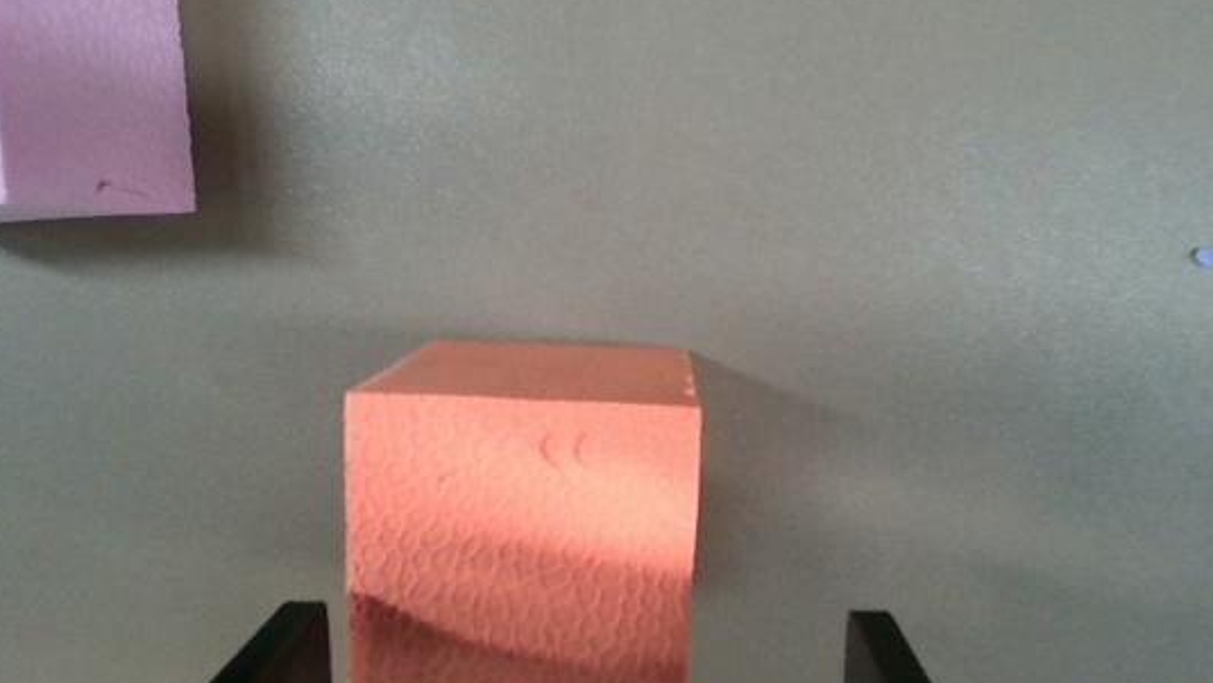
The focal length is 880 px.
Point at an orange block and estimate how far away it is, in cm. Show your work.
Pixel: (524, 473)
Edge pixels: (347, 532), (692, 546)
Size in the image = sqrt((692 - 347)^2 + (546 - 532)^2) = 345 px
True size ≈ 5.8 cm
Depth = focal length * true size / size in the image = 880 * 5.8 / 345 = 14.8 cm
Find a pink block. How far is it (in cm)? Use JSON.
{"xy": [51, 107], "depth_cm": 15.7}
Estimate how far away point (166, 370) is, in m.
0.21
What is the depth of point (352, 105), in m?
0.20
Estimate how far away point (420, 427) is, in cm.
14.5
